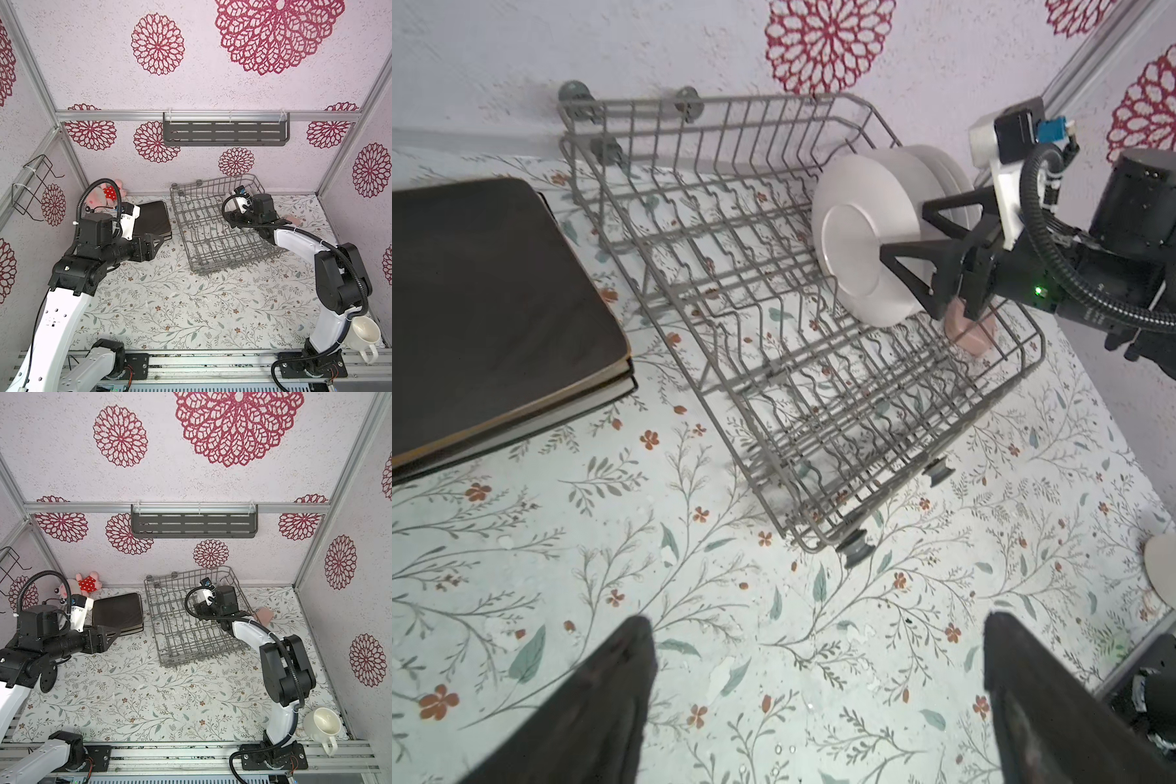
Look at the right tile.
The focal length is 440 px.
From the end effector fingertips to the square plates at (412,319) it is 0.382 m.
